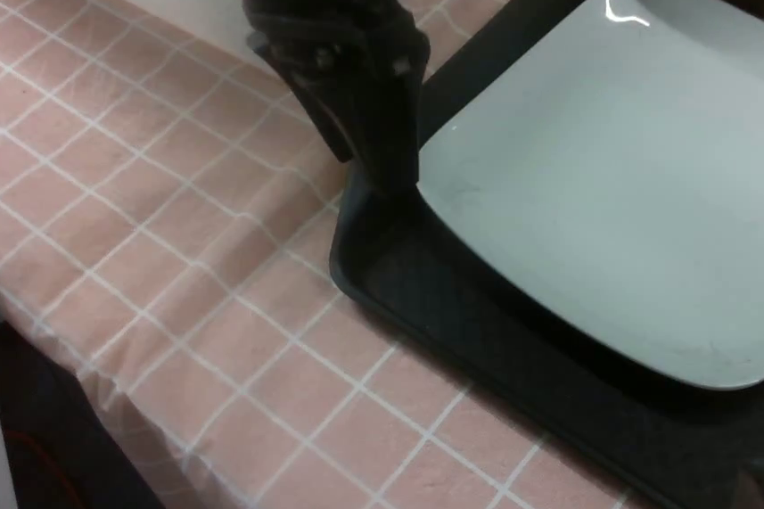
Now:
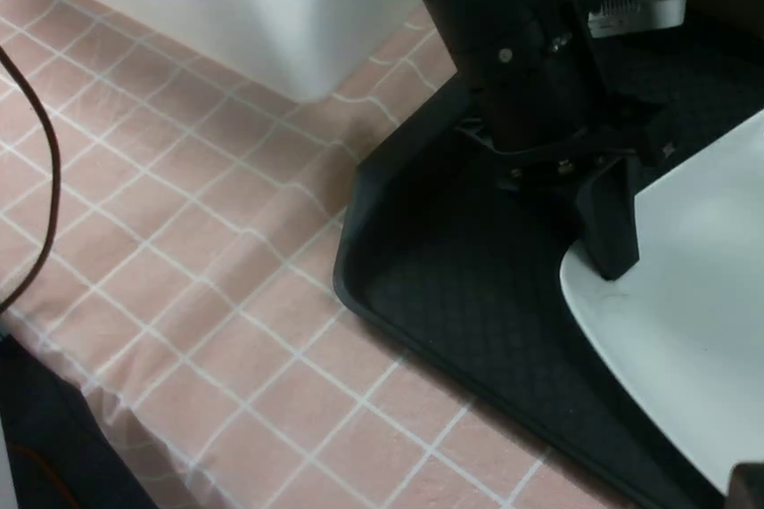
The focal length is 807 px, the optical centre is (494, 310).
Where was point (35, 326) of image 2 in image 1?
[29, 310]
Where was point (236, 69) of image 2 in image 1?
[231, 52]
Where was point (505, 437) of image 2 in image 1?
[502, 422]
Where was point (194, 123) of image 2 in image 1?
[189, 106]
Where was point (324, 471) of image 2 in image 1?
[320, 456]
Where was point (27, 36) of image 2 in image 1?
[20, 18]
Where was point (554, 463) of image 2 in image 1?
[551, 448]
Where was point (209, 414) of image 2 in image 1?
[205, 399]
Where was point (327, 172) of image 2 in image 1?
[323, 156]
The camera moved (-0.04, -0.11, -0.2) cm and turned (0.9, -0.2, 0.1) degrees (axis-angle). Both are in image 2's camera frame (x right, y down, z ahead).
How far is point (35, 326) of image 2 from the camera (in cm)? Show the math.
In image 1: (29, 310)
Lens distortion: small
With the camera's turn undone = (29, 310) rotated by (-0.9, 0.2, -0.1) degrees = (33, 323)
Disparity in y = 323 - 326 = -3 px, too small to triangulate
Depth ~ 47.2 cm
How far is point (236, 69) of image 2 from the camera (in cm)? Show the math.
In image 1: (231, 52)
Lens distortion: small
With the camera's turn undone = (231, 52) rotated by (-0.9, 0.2, -0.1) degrees = (235, 67)
Disparity in y = 67 - 69 = -2 px, too small to triangulate
Depth ~ 54.9 cm
